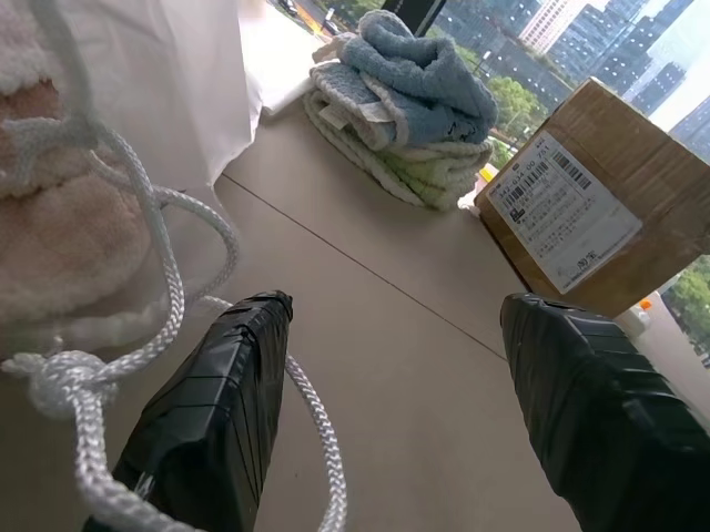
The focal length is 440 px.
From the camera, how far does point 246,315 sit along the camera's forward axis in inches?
3.23

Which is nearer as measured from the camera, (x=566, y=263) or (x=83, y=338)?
(x=83, y=338)

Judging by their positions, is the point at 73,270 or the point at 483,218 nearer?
the point at 73,270

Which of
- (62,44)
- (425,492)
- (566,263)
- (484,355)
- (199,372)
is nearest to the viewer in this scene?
(199,372)

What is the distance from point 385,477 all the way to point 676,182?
26.9 cm

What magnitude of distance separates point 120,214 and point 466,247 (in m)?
0.247

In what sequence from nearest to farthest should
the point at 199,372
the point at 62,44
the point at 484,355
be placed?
the point at 199,372 < the point at 62,44 < the point at 484,355

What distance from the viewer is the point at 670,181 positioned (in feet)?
0.911

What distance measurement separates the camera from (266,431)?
7.6 cm

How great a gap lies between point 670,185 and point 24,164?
0.335 meters

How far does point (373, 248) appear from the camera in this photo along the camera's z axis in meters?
0.243

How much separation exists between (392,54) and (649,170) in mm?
198

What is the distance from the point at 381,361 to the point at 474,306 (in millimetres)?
102

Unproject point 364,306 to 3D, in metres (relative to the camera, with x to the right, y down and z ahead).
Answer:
(0.007, 0.019, 0.201)

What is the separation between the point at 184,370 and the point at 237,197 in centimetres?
14.9

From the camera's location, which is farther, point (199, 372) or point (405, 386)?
point (405, 386)

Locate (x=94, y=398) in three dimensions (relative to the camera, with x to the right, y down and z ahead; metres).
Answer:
(-0.040, 0.021, 0.067)

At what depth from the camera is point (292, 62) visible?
14.39 inches

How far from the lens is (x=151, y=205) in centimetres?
10.8

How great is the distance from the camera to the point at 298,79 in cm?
34.3

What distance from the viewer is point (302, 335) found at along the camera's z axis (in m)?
0.164

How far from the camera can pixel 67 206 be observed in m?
0.118

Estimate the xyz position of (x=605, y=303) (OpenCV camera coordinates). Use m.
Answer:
(0.196, 0.028, 0.332)
